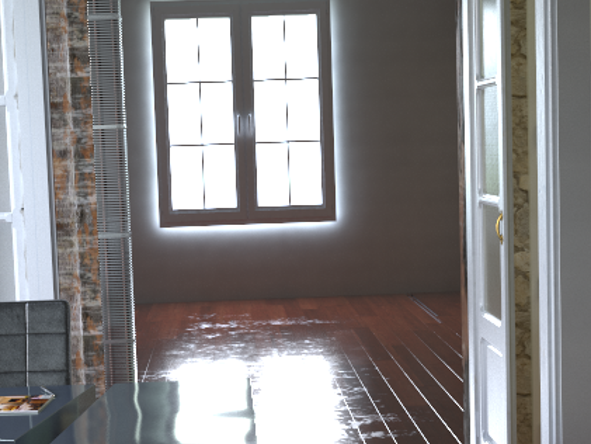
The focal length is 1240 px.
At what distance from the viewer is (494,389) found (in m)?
4.65

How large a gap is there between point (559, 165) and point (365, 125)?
752 centimetres

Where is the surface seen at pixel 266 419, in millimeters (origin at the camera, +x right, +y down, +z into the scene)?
(-151, 1009, 6324)

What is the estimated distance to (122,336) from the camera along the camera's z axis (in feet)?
15.0

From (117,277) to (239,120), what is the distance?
648 centimetres

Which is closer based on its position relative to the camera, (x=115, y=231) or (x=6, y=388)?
(x=6, y=388)

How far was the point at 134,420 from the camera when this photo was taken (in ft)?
11.1

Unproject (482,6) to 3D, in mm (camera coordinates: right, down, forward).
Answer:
(692, -799, 4687)

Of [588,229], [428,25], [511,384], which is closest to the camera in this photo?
[588,229]

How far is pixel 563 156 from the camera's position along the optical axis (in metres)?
3.71

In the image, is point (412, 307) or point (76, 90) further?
point (412, 307)

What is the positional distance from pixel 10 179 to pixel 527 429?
2.29 metres

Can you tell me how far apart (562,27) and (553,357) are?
3.20 ft

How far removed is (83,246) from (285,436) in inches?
71.2

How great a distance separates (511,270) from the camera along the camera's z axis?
440 cm

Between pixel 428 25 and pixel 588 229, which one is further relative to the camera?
pixel 428 25

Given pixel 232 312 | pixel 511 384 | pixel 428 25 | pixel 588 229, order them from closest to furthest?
pixel 588 229 < pixel 511 384 < pixel 232 312 < pixel 428 25

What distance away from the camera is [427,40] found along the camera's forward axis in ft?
36.7

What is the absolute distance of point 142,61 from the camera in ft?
36.3

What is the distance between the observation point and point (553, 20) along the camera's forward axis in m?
3.69

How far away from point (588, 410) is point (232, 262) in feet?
24.9

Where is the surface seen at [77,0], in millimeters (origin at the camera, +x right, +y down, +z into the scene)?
(-794, -805, 4529)

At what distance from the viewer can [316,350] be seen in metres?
8.37
